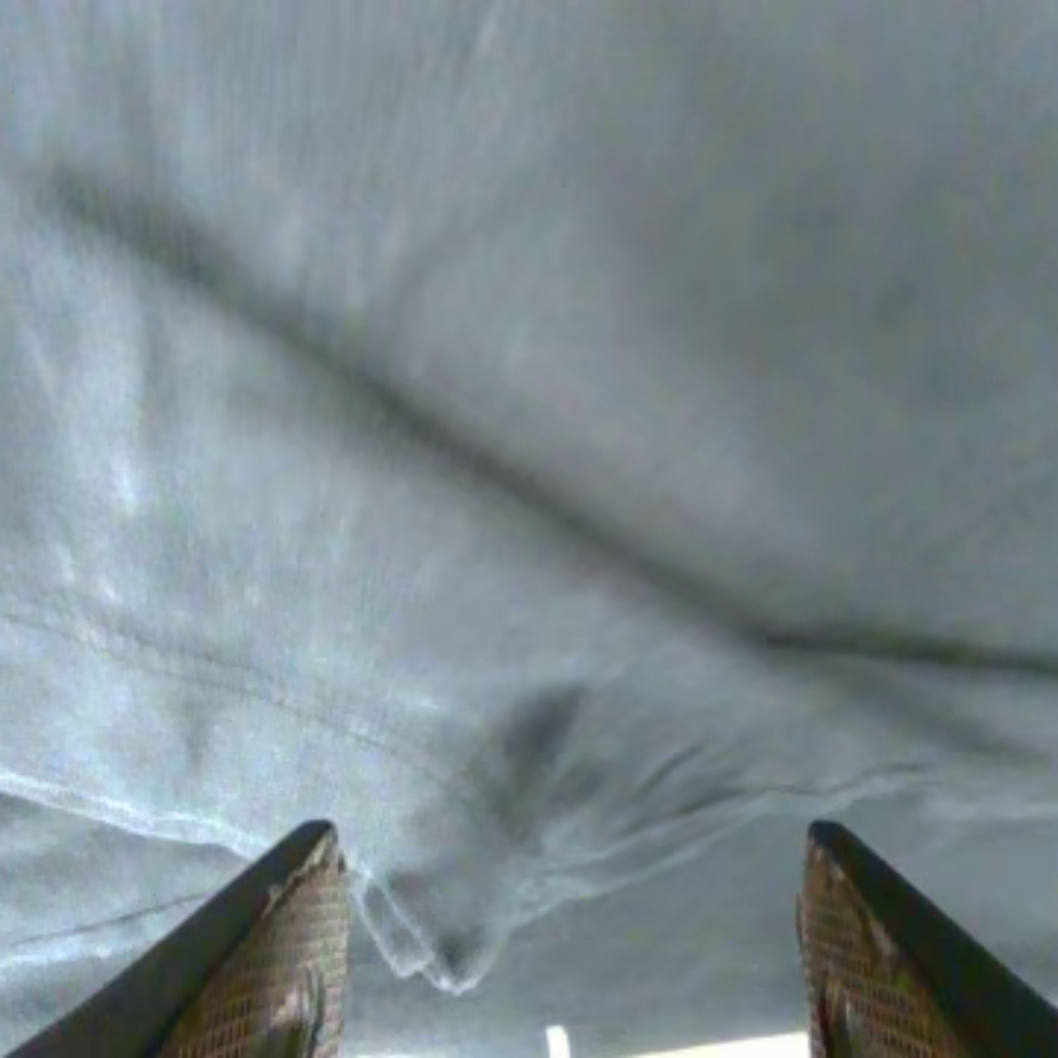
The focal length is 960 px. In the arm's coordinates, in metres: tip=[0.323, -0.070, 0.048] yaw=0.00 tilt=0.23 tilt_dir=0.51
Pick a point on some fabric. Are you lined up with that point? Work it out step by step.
Fabric: at (562, 439)
Spot straight below the gripper: (498, 621)
Error right in the image ~ 0.010 m
Error up in the image ~ 0.029 m
Image right, in the arm's axes = (cos(yaw), sin(yaw)) = (cos(0.00), sin(0.00)) = (1.000, 0.000)
Image up, in the arm's axes = (-sin(yaw), cos(yaw)) = (0.000, 1.000)
Move = error right * image right + error up * image up = 0.010 * (1.000, 0.000) + 0.029 * (0.000, 1.000) = (0.010, 0.029) m
Target = tip + move = (0.323, -0.070) + (0.010, 0.029) = (0.333, -0.041) m
Length of the move = sqrt(0.010**2 + 0.029**2) = 0.031 m
Lined up (within 0.02 m)? 0.031 >= 0.02, so no
